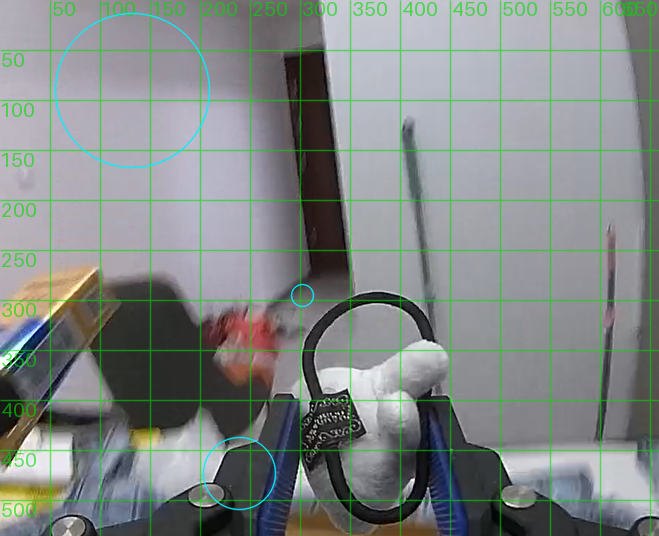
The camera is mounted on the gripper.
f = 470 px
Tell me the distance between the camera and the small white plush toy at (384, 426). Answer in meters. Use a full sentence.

Looking through the camera, the small white plush toy at (384, 426) is about 0.10 meters away.

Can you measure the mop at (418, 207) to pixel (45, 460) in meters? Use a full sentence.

The segment joining the mop at (418, 207) and pixel (45, 460) has a length of 1.20 meters.

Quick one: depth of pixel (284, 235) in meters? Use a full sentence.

In this image, the depth of pixel (284, 235) is roughly 4.08 meters.

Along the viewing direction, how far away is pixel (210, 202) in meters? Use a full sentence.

In camera coordinates, pixel (210, 202) has a depth of 3.03 meters.

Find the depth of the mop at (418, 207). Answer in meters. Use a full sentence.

The distance from the camera to the mop at (418, 207) is 1.41 meters.

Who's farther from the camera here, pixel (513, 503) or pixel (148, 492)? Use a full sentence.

Of the pair pixel (513, 503) and pixel (148, 492), the one farther out is pixel (148, 492).

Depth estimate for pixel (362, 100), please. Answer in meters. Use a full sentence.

The camera is separated from pixel (362, 100) by 1.40 meters.

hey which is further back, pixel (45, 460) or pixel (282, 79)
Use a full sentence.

In terms of distance to the camera, between pixel (45, 460) and pixel (282, 79) the larger belongs to pixel (282, 79).

